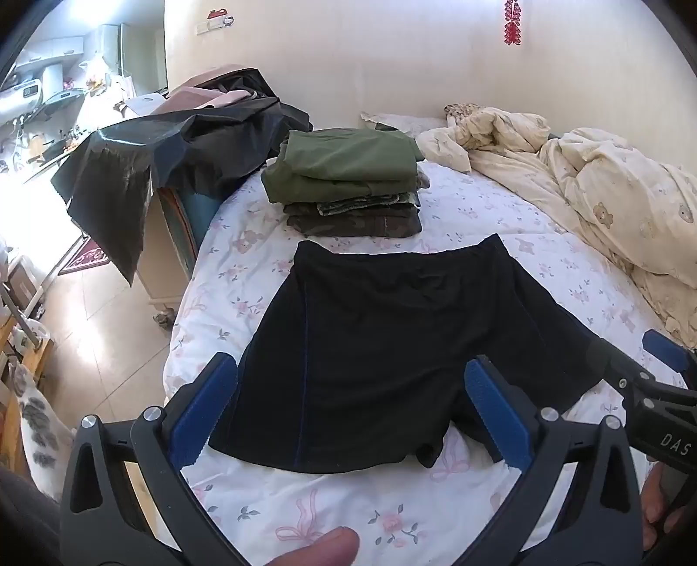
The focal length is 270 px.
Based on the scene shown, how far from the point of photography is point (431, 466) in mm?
207

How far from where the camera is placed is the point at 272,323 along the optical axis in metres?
0.337

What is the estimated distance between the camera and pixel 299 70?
1.144m

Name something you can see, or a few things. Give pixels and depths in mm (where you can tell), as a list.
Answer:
- red ornament (512, 21)
- crumpled cream duvet (610, 204)
- cabinet (165, 265): 684 mm
- bed (500, 217): 597 mm
- black shorts (392, 343): 326 mm
- kitchen counter (49, 165)

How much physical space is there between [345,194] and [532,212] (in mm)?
590

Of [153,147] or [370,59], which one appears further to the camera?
[370,59]

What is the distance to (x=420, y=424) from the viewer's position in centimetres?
23.4

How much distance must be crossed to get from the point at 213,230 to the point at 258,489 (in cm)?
45.3

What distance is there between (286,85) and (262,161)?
0.853 m

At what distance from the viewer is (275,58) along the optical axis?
42.00 inches

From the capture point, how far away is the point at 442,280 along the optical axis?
0.420m

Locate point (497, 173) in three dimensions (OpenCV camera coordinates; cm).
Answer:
(54.1, -38.9, 81.8)

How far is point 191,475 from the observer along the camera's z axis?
0.571 ft

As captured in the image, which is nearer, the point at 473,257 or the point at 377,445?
the point at 377,445

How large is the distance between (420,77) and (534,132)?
882 mm

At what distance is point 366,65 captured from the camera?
1180 millimetres

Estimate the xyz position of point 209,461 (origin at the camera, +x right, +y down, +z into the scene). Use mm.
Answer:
(-141, 182, 196)
